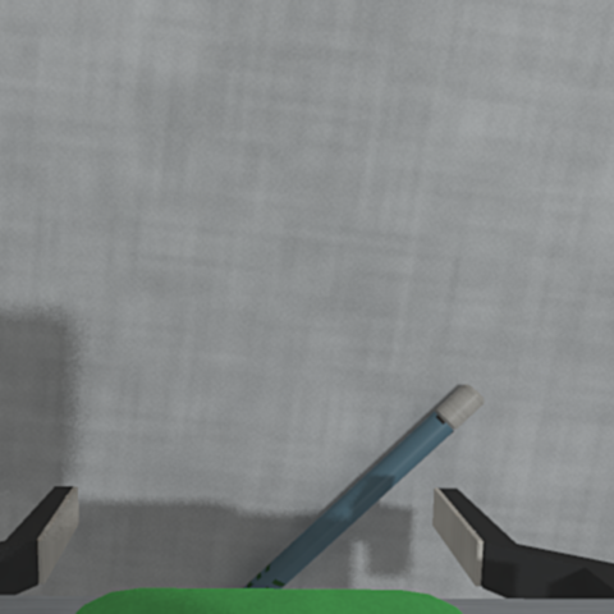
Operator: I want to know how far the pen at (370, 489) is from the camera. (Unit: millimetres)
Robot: approx. 182 millimeters
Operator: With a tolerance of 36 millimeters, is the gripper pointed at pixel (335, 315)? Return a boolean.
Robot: false
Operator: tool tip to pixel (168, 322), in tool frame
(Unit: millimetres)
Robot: left by 28 millimeters; up by 46 millimeters; forward by 38 millimeters
